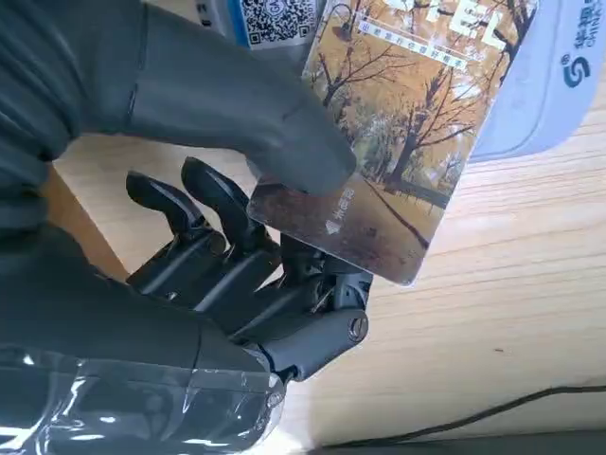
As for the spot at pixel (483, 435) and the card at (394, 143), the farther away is the spot at pixel (483, 435).
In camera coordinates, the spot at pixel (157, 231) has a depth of 9.6 in.
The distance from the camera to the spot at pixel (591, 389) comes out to 11.5 in.
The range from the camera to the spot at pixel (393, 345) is 10.6 in.
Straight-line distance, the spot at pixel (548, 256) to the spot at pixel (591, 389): 6.2 in.
